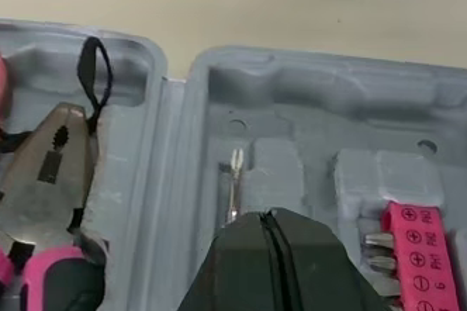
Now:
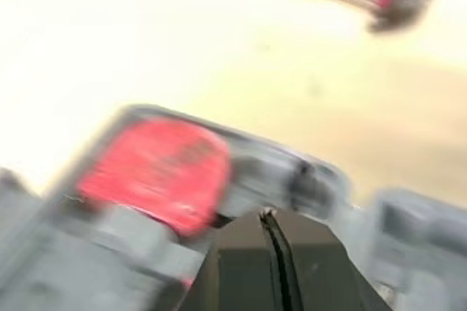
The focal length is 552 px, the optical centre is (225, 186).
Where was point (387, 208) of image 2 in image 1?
[214, 73]
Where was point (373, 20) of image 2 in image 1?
out of view
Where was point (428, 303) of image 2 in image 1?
[280, 174]
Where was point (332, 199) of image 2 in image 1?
[146, 78]
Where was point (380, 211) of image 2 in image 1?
[206, 79]
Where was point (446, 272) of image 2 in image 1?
[297, 131]
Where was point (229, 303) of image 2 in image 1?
on the gripper
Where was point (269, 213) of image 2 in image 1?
on the gripper
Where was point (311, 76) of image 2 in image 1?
out of view
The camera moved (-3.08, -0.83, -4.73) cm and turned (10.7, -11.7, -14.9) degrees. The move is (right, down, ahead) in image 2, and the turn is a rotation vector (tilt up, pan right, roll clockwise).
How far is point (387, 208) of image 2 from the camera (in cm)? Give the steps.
In image 1: (214, 73)
Lens distortion: small
Corrected for the turn = (214, 73) rotated by (-10.7, 11.7, 14.9) degrees = (342, 191)
Disparity in x = 342 - 387 = -45 px
Pixels from centre = 342 - 225 = 117 px
Depth = (focal length · move right - pixels from centre · move ahead) / disparity = (552 · (-3.08) - 117 · (-4.73)) / (-45) = (-1700.16 - (-553.41)) / (-45) = -1146.75 / (-45) = 25.5 cm
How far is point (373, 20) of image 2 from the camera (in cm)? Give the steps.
In image 1: out of view, so can't triangulate
Estimated depth ≈ 40.7 cm
